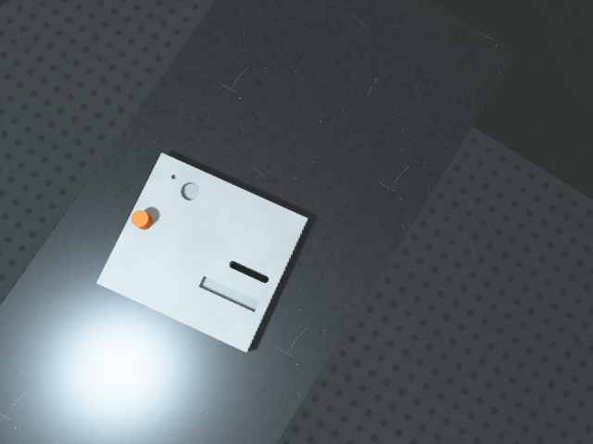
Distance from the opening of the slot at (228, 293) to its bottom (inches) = 0.3 inches
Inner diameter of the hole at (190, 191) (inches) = 0.7 inches
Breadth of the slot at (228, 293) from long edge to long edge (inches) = 0.4 inches
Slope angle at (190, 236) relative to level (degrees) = 0 deg
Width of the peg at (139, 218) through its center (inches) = 0.6 inches
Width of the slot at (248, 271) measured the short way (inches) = 0.3 inches
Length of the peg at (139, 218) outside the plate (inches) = 0.8 inches
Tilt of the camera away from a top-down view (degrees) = 8 deg
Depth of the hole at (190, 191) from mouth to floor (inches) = 0.3 inches
